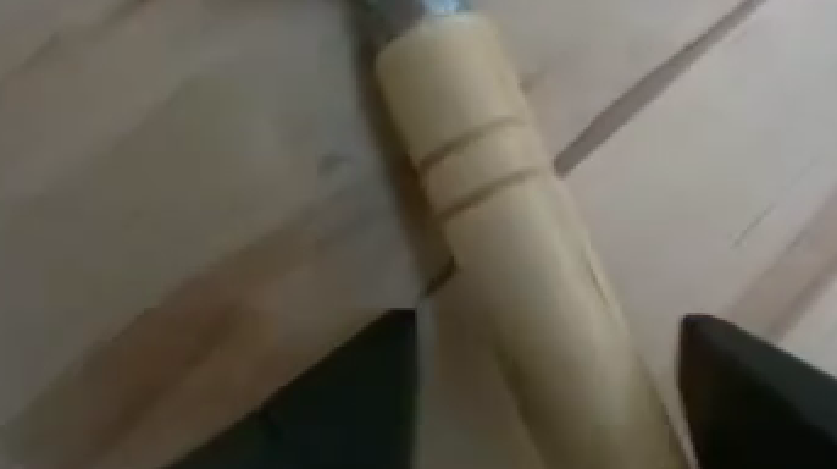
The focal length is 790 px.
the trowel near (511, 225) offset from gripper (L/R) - Left by 6 millimeters
